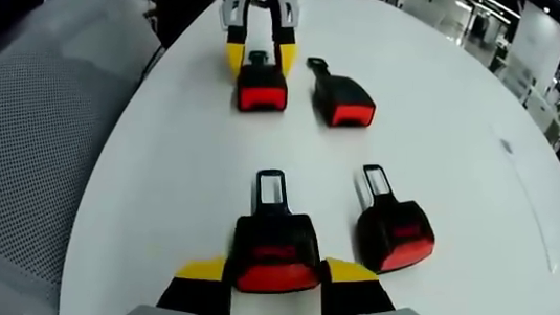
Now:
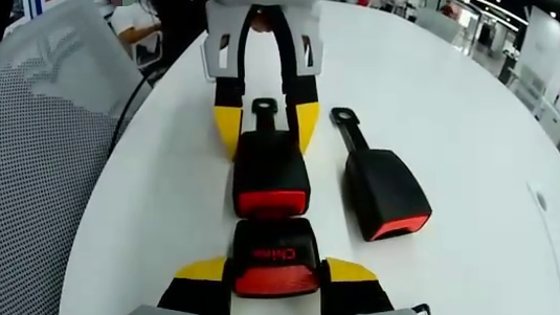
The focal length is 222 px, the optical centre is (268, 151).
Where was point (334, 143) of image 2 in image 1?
[308, 79]
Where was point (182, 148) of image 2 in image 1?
[196, 81]
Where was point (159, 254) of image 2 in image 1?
[180, 138]
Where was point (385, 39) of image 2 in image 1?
[365, 18]
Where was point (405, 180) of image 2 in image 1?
[356, 90]
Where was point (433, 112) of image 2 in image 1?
[396, 68]
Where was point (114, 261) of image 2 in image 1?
[143, 148]
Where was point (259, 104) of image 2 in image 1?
[254, 54]
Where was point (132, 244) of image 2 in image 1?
[159, 136]
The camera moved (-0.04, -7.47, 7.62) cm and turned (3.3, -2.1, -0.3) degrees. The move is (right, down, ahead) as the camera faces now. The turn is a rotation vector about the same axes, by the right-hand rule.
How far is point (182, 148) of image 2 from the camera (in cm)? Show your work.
Match in image 1: (196, 81)
Lens distortion: too large to triangulate
Depth by eye ~ 20.7 cm
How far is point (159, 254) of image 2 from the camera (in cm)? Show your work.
Match in image 1: (180, 138)
Lens distortion: too large to triangulate
Depth by eye ~ 13.2 cm
